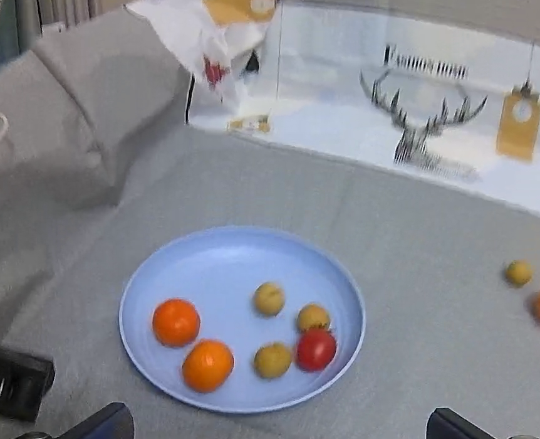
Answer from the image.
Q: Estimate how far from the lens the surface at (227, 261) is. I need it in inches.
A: 16.9
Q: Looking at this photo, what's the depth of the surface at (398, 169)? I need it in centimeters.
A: 60.1
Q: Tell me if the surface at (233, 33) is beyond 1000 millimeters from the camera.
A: No.
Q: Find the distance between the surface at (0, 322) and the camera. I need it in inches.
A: 13.6
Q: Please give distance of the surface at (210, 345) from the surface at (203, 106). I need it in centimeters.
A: 42.8
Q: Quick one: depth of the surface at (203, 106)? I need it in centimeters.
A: 65.9
